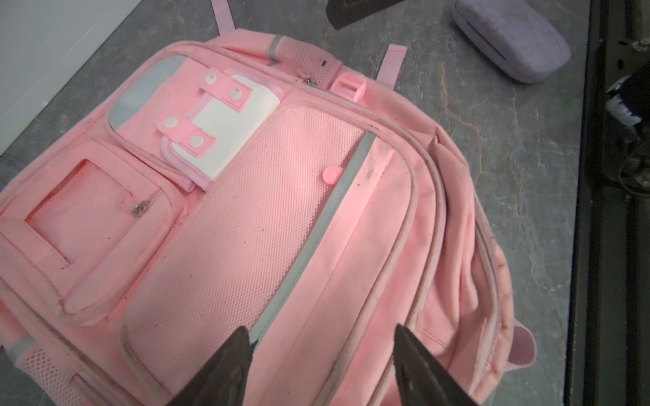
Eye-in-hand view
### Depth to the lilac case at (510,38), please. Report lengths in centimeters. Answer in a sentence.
The z-distance from the camera to the lilac case at (510,38) is 27.0 centimeters.

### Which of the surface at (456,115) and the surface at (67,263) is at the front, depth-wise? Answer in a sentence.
Between the surface at (456,115) and the surface at (67,263), the one that comes first in depth is the surface at (67,263).

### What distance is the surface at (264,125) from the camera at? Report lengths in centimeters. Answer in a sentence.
The estimated depth of the surface at (264,125) from the camera is 20.4 centimeters.

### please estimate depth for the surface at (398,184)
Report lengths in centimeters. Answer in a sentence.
The distance from the camera to the surface at (398,184) is 16.4 centimeters.

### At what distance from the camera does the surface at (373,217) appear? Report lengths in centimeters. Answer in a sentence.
Judging by eye, the surface at (373,217) is 16.0 centimeters from the camera.

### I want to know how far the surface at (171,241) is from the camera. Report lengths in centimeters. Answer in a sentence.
The surface at (171,241) appears at a camera distance of 17.9 centimeters.

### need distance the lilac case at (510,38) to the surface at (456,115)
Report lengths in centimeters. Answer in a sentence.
Measured in 3D, the distance from the lilac case at (510,38) to the surface at (456,115) is 10.1 centimeters.

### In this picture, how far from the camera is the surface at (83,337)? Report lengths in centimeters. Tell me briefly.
The surface at (83,337) is at a depth of 17.1 centimeters.

